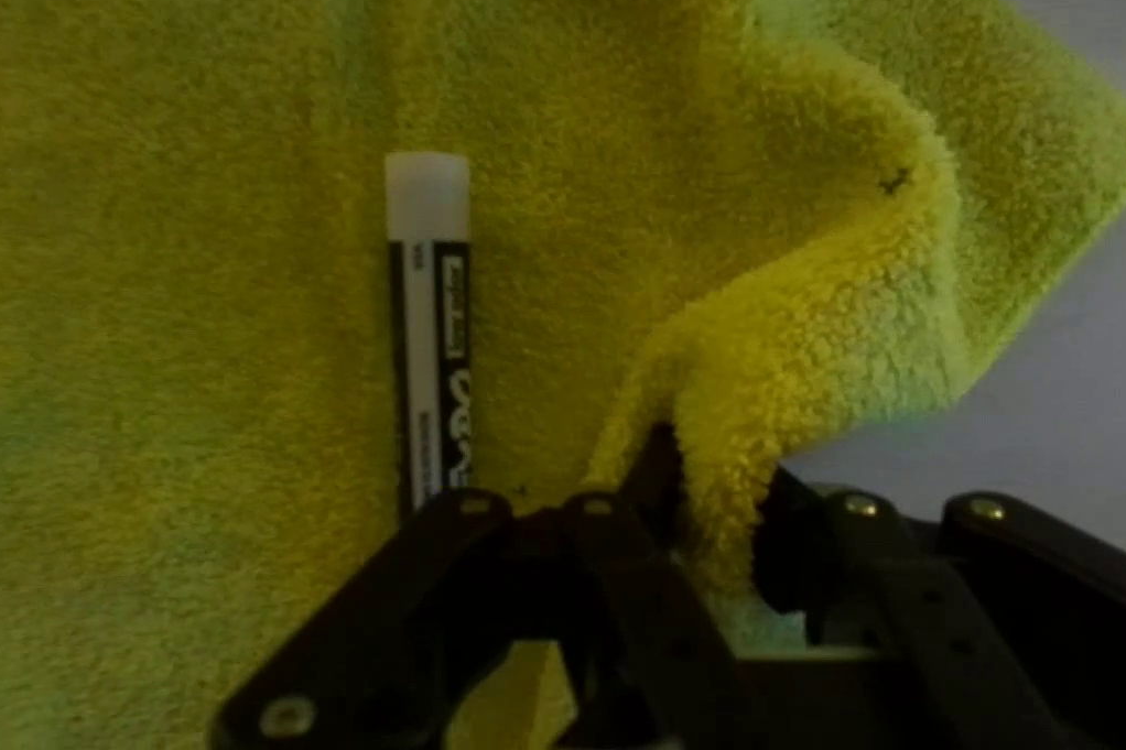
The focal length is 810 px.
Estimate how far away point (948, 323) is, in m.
0.159
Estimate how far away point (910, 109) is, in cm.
16.0
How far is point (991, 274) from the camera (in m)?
0.177
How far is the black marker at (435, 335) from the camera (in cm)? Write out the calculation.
Real size: about 1.5 cm
Opposite edges: (400, 335), (467, 335)
Apparent size = 467 - 400 = 67 px
Distance = focal length * real size / apparent size = 810 * 1.5 / 67 = 18.1 cm
